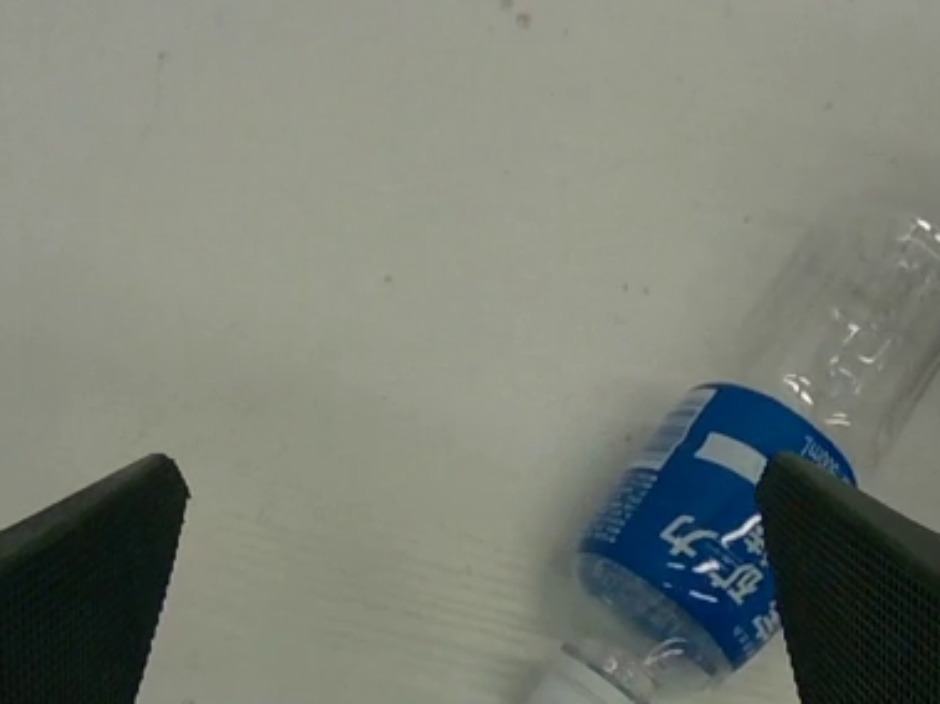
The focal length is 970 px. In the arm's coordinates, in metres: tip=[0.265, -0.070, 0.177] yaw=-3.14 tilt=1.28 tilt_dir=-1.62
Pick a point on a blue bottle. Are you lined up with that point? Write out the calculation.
Blue bottle: at (710, 546)
Spot straight below the gripper: (397, 674)
Gap right in the picture ≈ 0.081 m
Gap up in the picture ≈ 0.027 m
Picture right, in the arm's axes = (cos(yaw), sin(yaw)) = (cos(-3.14), sin(-3.14)) = (-1.000, -0.002)
Picture up, in the arm's axes = (-sin(yaw), cos(yaw)) = (0.002, -1.000)
Move = gap right * picture right + gap up * picture up = 0.081 * (-1.000, -0.002) + 0.027 * (0.002, -1.000) = (-0.081, -0.027) m
Goal = tip + move = (0.265, -0.070) + (-0.081, -0.027) = (0.184, -0.097) m
Length of the move = sqrt((-0.081)^2 + (-0.027)^2) = 0.085 m
Lined up (within 0.02 m)? 0.085 >= 0.02, so no
